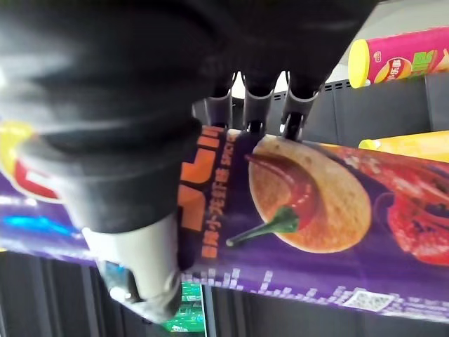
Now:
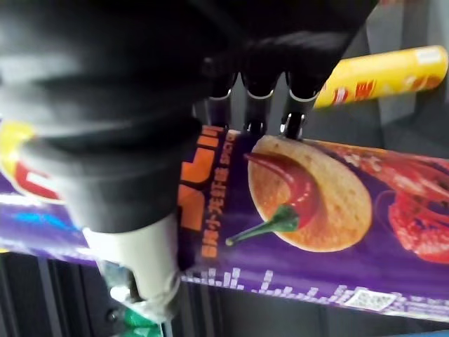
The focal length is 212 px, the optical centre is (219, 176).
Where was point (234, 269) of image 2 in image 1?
moved
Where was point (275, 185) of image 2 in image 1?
moved
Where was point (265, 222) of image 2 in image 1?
moved
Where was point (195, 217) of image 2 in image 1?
moved
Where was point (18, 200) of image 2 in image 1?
moved
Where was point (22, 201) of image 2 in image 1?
moved
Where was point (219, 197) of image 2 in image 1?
moved
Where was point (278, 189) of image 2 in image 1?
moved
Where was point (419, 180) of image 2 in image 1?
moved
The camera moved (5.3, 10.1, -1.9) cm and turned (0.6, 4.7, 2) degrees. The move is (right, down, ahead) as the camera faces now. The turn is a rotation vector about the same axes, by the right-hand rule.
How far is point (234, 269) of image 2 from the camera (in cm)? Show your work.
Same point in image 1: it moved, so can't triangulate
Depth by eye ≈ 8.6 cm
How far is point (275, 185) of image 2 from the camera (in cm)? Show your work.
Same point in image 1: it moved, so can't triangulate
Depth by eye ≈ 9.2 cm
